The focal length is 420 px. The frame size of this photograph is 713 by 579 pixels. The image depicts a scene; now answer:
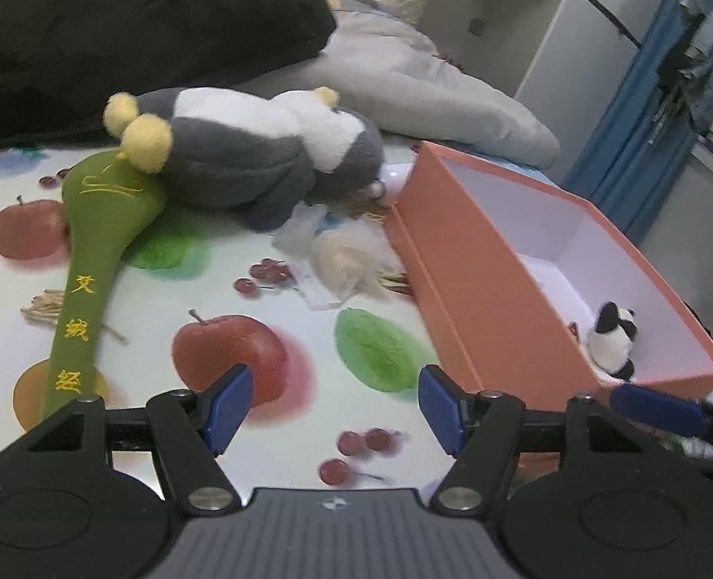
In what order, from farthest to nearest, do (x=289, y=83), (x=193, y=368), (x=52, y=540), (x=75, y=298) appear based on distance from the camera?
1. (x=289, y=83)
2. (x=193, y=368)
3. (x=75, y=298)
4. (x=52, y=540)

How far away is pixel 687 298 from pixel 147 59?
2.517 metres

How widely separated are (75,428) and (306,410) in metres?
0.210

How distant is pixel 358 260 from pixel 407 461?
18.3 centimetres

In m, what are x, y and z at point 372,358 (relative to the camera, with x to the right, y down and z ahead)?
(0.013, 0.056, 0.340)

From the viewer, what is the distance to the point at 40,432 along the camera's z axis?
0.068 meters

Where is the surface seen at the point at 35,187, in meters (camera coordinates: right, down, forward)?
(-0.318, -0.099, 0.322)

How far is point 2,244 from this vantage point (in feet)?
0.861

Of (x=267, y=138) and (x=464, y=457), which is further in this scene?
(x=267, y=138)

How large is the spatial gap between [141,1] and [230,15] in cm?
12.5

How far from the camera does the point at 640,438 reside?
2.84 inches

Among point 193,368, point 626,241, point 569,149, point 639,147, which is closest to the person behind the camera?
point 193,368

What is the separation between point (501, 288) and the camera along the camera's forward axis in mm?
307

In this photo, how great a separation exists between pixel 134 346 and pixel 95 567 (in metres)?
0.251

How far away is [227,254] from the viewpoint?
36.9 cm

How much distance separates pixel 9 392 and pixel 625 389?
355 mm

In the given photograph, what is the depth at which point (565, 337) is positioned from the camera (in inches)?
9.54

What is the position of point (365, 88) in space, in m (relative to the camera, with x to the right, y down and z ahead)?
(0.017, -0.324, 0.629)

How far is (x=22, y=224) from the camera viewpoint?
0.940 feet

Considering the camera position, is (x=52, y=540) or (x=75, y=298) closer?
(x=52, y=540)

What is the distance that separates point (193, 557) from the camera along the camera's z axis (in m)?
0.046

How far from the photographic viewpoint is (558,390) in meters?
0.240

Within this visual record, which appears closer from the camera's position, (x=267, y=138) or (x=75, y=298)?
(x=75, y=298)
